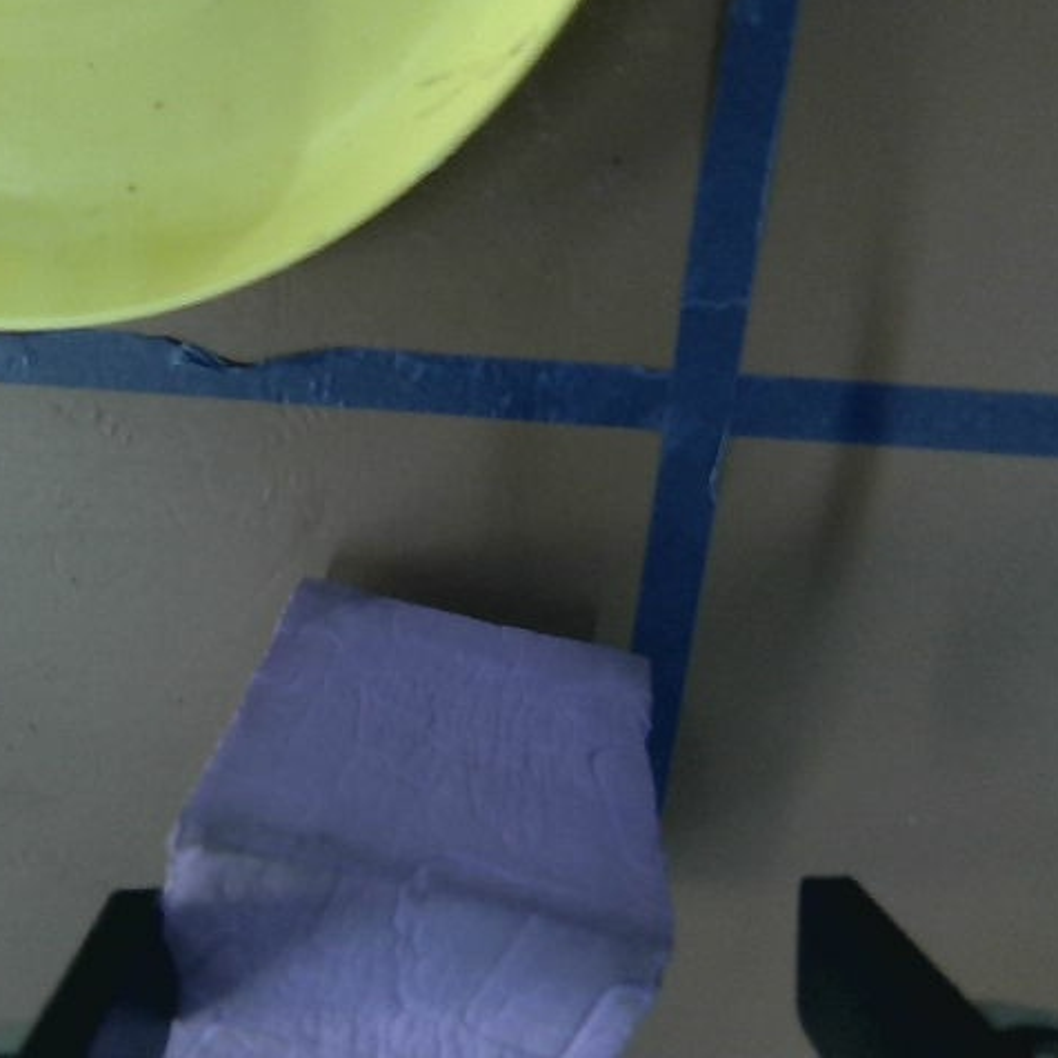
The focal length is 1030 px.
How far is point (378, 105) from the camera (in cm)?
14.2
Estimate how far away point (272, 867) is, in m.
0.119
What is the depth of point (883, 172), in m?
0.144
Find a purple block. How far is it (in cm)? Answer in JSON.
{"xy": [427, 836], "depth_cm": 12.4}
